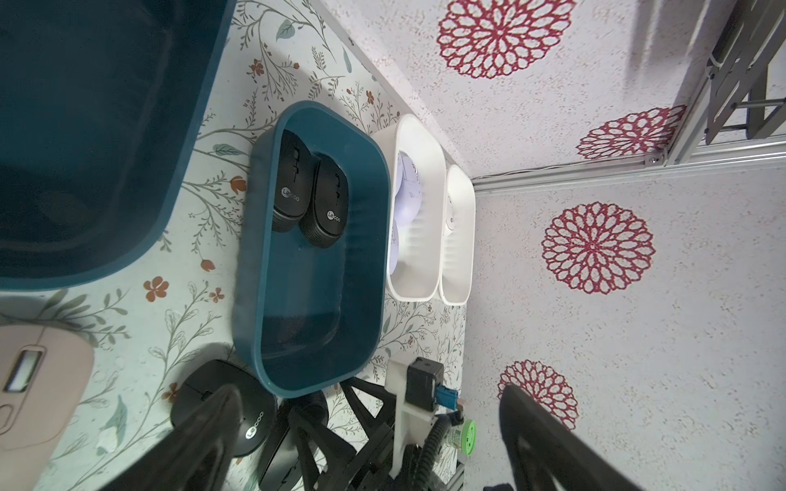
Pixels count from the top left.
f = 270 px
Question: Which side of the black mouse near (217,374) would you tap to send it away from the middle of the picture, right or left?
(a) right
(b) left
Answer: a

Question: Moving the black mouse which way, left or right, would make it less off-centre in the picture?
(a) right
(b) left
Answer: a

